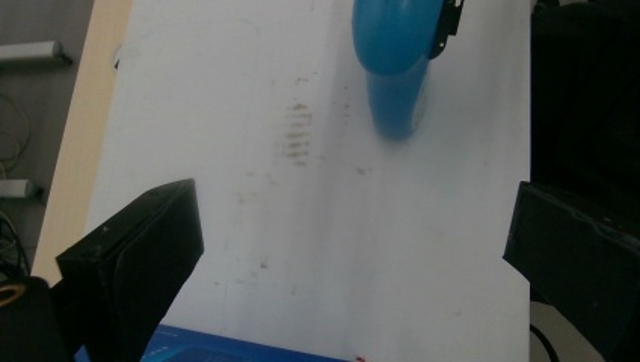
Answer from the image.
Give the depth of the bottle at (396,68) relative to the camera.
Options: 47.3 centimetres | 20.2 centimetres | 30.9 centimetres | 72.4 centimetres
20.2 centimetres

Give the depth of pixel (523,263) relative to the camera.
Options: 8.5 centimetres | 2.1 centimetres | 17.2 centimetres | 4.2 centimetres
8.5 centimetres

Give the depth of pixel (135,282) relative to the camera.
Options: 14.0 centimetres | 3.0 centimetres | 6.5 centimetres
6.5 centimetres

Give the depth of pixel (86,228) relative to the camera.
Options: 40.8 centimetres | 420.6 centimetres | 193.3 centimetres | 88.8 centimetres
40.8 centimetres

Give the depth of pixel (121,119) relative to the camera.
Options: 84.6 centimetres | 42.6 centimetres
42.6 centimetres

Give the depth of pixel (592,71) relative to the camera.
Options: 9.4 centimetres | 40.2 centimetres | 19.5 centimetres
40.2 centimetres

